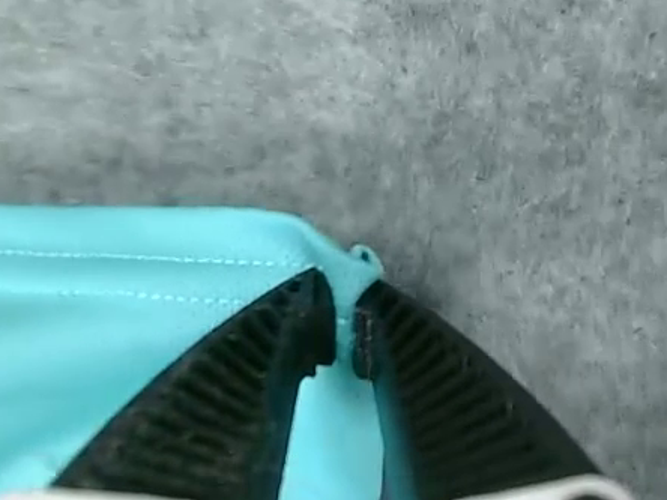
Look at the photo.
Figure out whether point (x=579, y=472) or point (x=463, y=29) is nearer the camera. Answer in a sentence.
For point (x=463, y=29) versus point (x=579, y=472), closer to the camera is point (x=579, y=472).

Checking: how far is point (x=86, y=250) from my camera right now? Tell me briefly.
Point (x=86, y=250) sits 0.147 m from the camera.

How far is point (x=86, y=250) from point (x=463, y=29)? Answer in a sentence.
The direct distance between point (x=86, y=250) and point (x=463, y=29) works out to 0.093 m.

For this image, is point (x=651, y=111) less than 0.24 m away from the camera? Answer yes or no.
yes

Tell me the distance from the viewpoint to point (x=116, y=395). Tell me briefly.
The z-distance from the camera to point (x=116, y=395) is 0.147 m.

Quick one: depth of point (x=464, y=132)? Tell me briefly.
The image puts point (x=464, y=132) at a depth of 0.150 m.

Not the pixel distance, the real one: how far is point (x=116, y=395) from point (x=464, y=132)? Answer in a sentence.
A straight line from point (x=116, y=395) to point (x=464, y=132) would be 0.093 m long.

